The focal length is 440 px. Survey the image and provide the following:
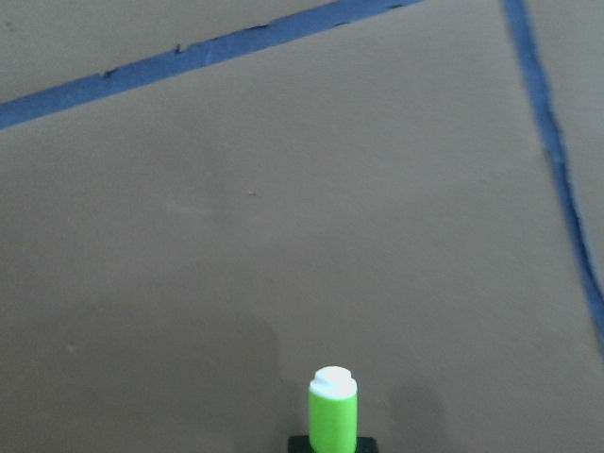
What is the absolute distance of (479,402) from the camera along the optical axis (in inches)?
7.24

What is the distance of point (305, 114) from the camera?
18.0cm

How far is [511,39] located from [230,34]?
116 millimetres

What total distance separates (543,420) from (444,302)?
6.6 centimetres

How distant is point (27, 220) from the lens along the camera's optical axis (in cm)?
17.7

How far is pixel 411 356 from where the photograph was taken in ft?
0.599

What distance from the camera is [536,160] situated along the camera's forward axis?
18.5 centimetres

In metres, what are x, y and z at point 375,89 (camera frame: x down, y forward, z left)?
(-0.058, 0.181, -0.030)

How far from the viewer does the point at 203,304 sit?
7.07 inches

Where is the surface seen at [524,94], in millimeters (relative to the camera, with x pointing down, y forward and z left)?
(-56, 184, -93)

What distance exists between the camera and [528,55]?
0.602ft

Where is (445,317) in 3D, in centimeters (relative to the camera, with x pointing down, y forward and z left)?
(3.7, 18.3, -6.0)

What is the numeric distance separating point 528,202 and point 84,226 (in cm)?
18.3

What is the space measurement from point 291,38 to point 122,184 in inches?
3.58

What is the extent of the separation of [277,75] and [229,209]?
0.190 feet

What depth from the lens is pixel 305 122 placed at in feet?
0.592

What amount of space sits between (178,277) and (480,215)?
0.419ft

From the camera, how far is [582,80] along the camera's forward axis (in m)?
0.184
